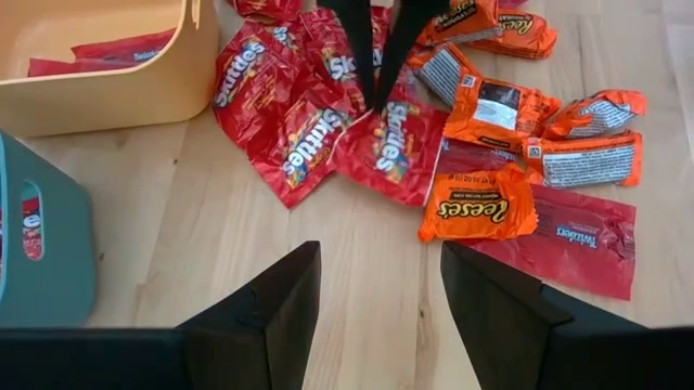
Going by the picture, should the orange bin at x=157, y=92 be shifted left or right to make it less off-centre? Answer: right
Pulling the orange packet at x=480, y=205 to centre it in the picture: is the leading edge its left or right side? Answer: left
